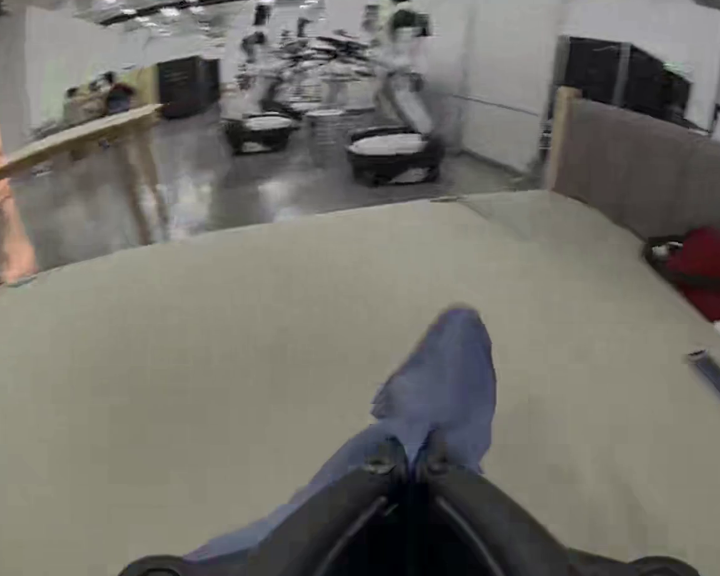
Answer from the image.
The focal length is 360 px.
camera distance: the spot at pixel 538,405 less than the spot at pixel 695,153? yes
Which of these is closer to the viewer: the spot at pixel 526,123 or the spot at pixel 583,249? the spot at pixel 583,249
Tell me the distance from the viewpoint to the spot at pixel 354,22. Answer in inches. 178.5 inches
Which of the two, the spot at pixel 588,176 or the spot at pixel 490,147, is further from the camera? the spot at pixel 490,147
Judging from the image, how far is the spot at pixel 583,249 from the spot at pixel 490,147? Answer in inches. 97.7 inches
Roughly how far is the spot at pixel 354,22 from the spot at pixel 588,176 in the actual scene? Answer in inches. 207.6 inches
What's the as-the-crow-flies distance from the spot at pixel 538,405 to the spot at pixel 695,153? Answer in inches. 30.3 inches
